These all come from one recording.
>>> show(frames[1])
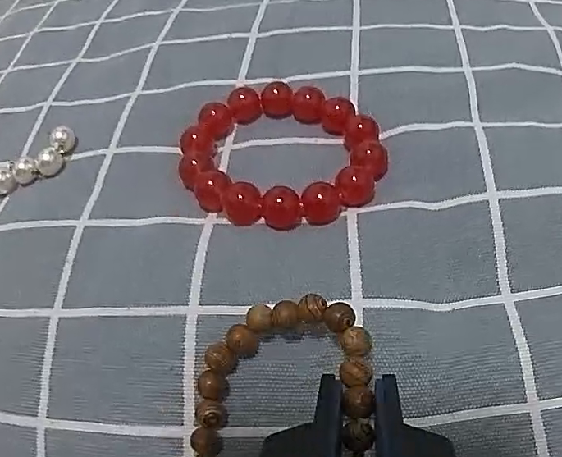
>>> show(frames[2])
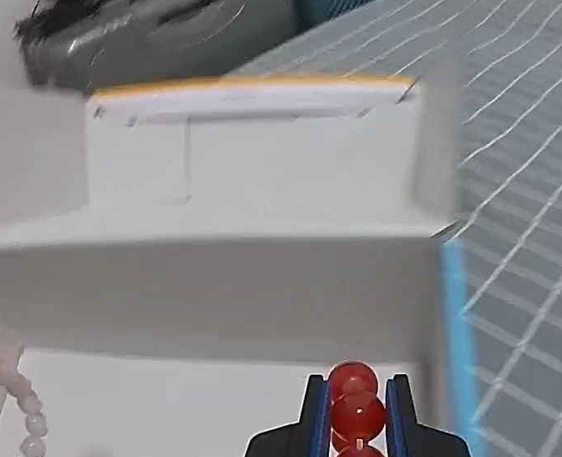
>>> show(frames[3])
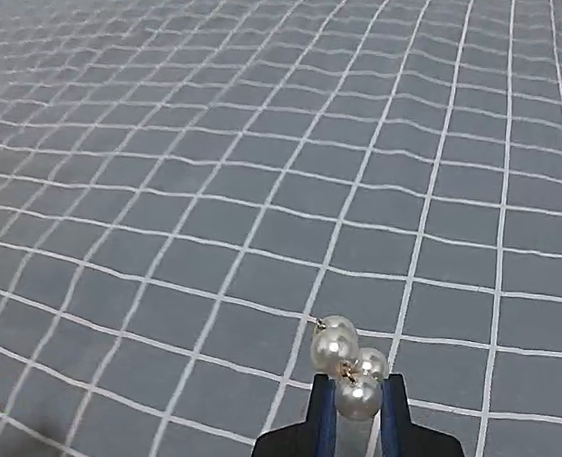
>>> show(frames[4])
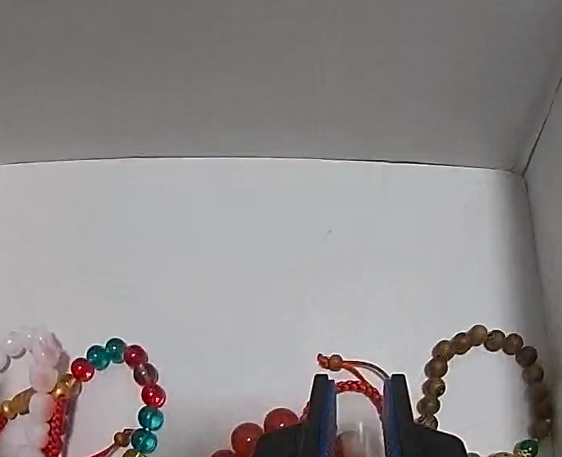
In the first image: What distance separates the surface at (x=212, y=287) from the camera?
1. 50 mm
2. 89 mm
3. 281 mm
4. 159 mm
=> 4
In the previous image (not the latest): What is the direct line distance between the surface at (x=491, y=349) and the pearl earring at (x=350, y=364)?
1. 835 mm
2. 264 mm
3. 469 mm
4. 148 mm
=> 4
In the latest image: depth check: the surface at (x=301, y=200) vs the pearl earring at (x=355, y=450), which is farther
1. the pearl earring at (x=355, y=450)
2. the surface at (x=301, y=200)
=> 2
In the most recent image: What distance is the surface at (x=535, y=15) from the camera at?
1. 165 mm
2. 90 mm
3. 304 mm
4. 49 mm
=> 1
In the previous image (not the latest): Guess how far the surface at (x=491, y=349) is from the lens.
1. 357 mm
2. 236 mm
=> 2
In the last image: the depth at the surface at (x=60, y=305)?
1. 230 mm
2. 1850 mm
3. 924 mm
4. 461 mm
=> 1
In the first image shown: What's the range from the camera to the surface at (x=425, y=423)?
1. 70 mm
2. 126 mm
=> 2
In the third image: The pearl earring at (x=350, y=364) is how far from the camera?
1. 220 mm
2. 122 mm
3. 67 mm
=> 2
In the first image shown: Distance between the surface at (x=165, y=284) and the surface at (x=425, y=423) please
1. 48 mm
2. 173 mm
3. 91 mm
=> 3
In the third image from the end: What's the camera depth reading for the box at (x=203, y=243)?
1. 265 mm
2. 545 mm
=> 1
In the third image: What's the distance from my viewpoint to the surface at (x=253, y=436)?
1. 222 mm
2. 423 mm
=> 1
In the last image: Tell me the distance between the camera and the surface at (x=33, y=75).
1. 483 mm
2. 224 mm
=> 2
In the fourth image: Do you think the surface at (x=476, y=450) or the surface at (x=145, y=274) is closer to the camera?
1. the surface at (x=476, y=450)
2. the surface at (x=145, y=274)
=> 1
